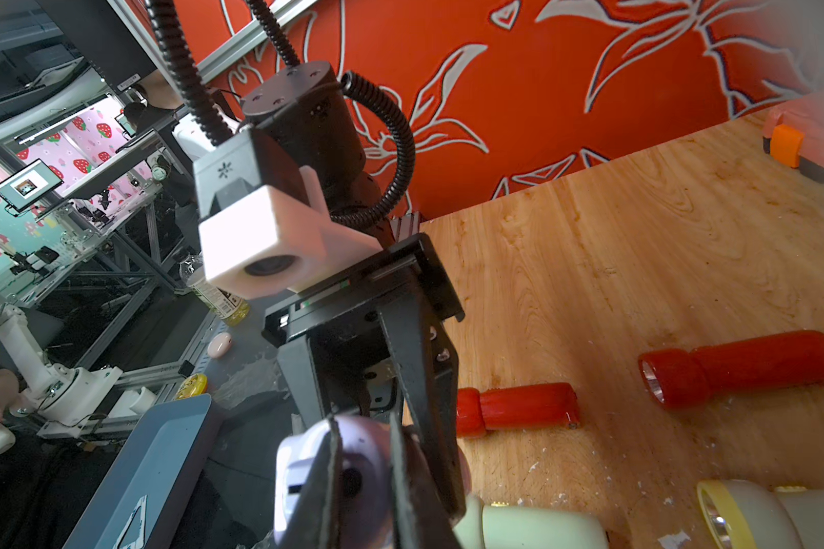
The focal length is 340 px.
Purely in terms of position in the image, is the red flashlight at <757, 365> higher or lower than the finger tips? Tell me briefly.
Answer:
In the image, the red flashlight at <757, 365> appears higher than the finger tips.
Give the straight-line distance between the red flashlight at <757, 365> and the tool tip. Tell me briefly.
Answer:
About 36.5 cm from the red flashlight at <757, 365>.
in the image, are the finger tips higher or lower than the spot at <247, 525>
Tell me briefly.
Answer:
In the image, the finger tips appear higher than the spot at <247, 525>.
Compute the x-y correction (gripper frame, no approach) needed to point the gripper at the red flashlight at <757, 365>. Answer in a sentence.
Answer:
It's 31.3 cm right and 11.2 cm down.
